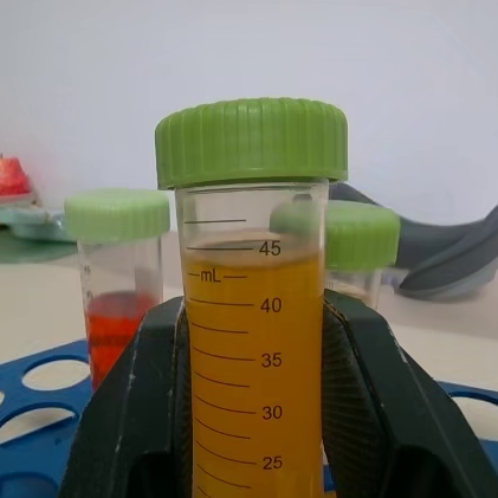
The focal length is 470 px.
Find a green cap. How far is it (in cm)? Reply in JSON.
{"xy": [245, 138], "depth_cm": 6.9}
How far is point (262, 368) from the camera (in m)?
0.08
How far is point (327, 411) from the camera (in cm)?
8.3
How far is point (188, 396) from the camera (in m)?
0.08
